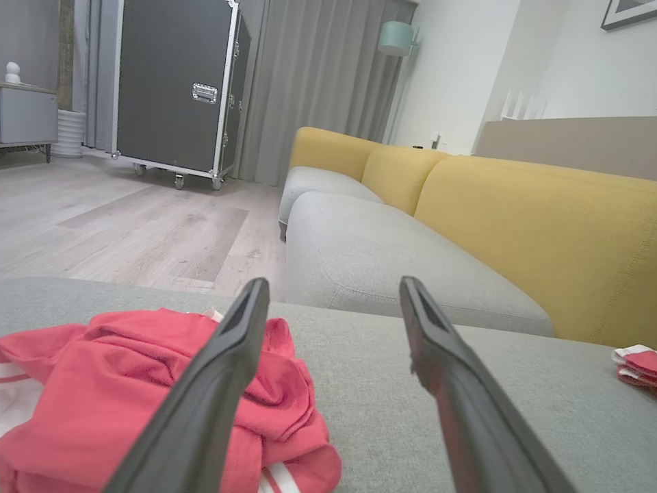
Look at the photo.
(1) What's the distance from my viewpoint to pixel (22, 121)? In cm, please. Return JSON.
Solution: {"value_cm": 202}
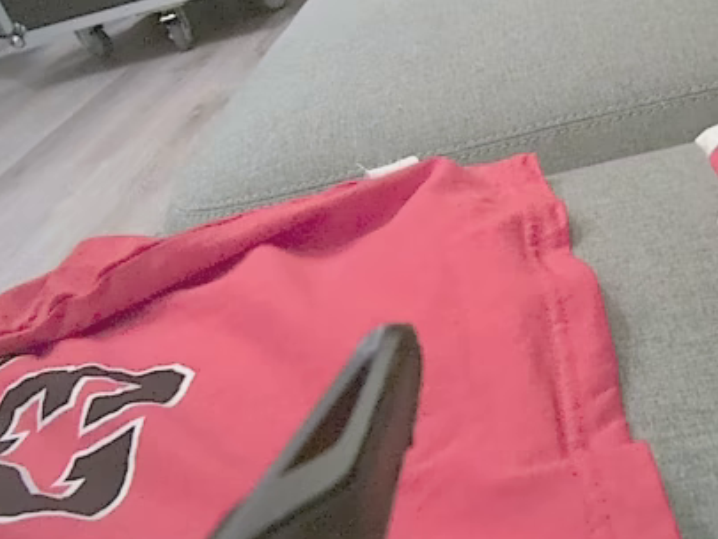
(2) What's the distance from my viewpoint to pixel (211, 268)? In cm, please. Return JSON.
Solution: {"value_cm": 37}
